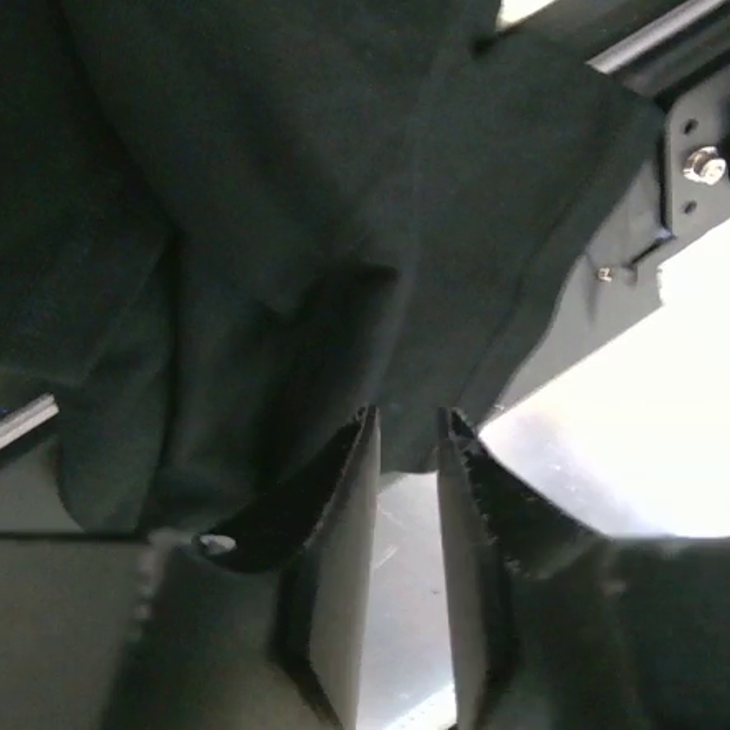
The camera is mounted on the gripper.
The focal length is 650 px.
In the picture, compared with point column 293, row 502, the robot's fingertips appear higher.
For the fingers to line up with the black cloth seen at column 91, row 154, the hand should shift 0.075 m left.
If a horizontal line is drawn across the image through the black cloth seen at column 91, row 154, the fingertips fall below it.
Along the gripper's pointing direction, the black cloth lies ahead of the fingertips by 0.051 m.
